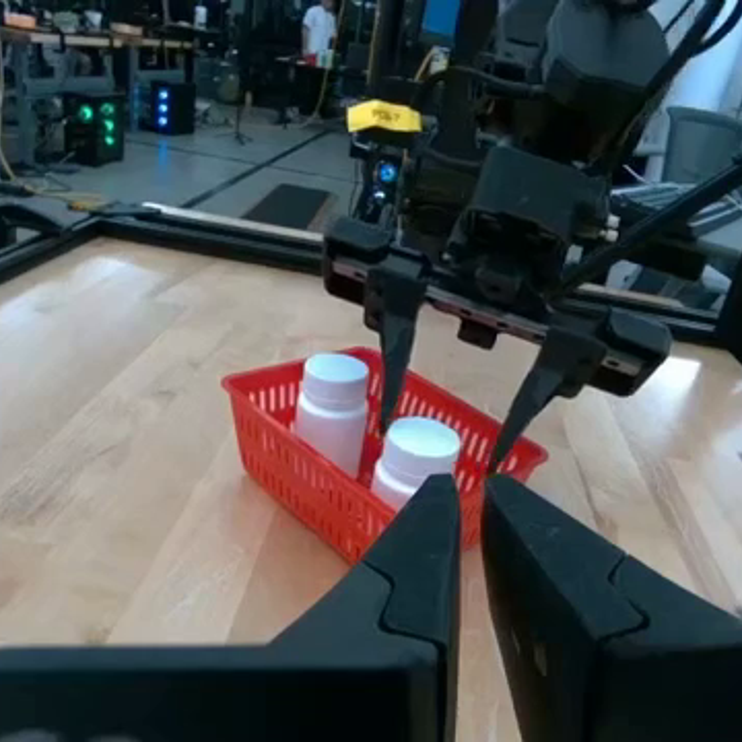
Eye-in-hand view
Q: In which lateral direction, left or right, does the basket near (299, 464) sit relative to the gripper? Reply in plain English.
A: To center on the basket near (299, 464), the arm must translate left.
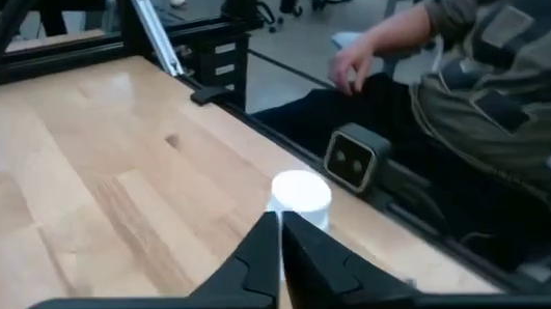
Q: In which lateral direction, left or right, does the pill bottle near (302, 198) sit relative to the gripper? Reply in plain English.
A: To center on the pill bottle near (302, 198), the arm must translate right.
